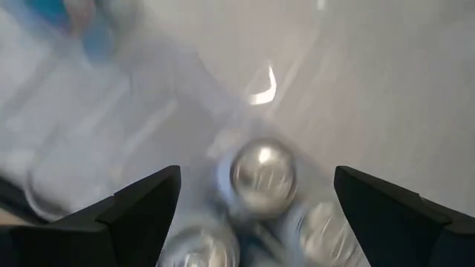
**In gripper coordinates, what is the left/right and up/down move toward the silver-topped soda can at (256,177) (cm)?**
1.1 cm to the right / 9.7 cm down

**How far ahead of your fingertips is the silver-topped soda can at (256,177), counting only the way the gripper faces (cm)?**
17.0 cm

